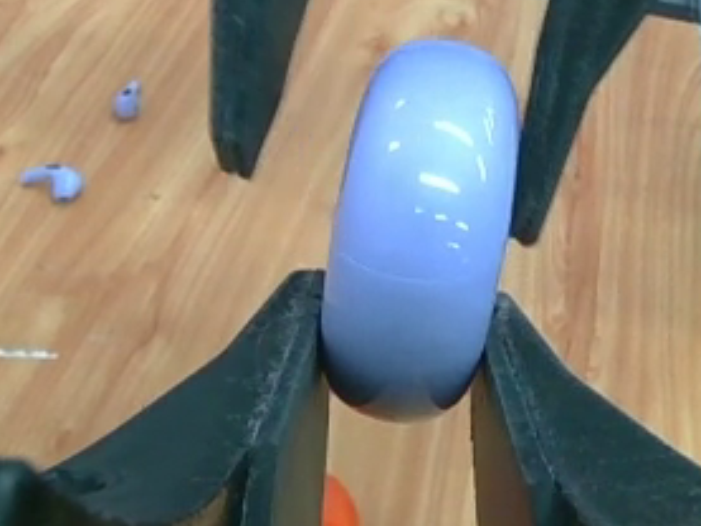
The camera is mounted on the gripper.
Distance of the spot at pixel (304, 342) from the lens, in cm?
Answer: The depth is 11.6 cm.
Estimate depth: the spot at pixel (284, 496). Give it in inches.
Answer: Roughly 3.7 in.
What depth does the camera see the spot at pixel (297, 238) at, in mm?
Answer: The depth is 485 mm.
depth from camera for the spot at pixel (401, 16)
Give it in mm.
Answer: Approximately 634 mm.
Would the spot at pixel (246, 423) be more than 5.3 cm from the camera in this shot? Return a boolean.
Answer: True
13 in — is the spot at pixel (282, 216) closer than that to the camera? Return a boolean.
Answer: False
